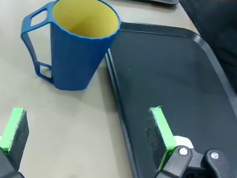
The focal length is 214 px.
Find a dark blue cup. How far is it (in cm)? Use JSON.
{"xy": [74, 41], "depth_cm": 21.6}
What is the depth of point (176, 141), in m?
0.10
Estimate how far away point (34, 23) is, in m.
0.38
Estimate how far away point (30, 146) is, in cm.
24.0
